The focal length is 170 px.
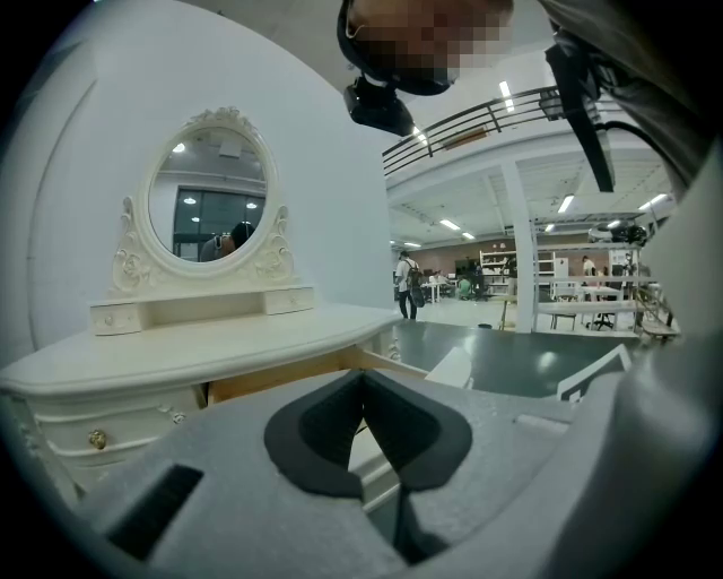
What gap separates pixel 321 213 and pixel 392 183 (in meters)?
3.06

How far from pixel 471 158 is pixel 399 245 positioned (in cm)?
306.0

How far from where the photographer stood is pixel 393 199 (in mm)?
3293

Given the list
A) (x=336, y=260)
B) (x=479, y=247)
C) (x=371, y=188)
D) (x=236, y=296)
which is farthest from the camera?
(x=479, y=247)

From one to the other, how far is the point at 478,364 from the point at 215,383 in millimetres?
1757

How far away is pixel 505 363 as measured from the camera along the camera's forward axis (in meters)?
1.17

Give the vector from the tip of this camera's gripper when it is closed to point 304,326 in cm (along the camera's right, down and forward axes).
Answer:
(-14.0, 4.0, 26.3)

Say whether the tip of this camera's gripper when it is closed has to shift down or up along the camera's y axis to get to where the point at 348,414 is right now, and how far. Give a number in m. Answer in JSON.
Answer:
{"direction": "down", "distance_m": 0.023}

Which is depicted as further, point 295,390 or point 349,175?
point 349,175

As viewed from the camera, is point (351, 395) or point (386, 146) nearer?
point (351, 395)

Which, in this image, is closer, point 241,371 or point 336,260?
point 241,371

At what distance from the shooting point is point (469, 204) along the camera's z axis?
3.49 metres

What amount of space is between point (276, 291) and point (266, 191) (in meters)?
0.43

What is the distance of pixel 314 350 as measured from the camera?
0.896 ft

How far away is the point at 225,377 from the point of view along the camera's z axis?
189 mm

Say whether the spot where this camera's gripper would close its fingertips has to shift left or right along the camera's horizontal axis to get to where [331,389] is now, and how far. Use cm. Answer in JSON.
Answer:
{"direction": "left", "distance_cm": 2.4}

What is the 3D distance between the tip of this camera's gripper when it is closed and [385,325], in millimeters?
304

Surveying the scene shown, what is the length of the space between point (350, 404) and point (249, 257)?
62.9 cm

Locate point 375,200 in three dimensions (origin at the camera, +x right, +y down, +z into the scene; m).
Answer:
(0.089, -0.561, 1.050)

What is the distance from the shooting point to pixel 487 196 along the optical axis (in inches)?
118.67

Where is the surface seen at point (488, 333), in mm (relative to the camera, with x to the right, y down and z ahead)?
(1723, 645, 1963)

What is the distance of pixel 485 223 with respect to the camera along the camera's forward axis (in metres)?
4.43

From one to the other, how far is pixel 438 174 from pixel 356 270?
2.78m

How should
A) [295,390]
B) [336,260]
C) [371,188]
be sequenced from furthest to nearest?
1. [371,188]
2. [336,260]
3. [295,390]

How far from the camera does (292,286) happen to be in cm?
54.6

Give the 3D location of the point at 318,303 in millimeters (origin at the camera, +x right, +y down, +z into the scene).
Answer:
(-196, 79, 738)

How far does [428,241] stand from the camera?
5292 millimetres
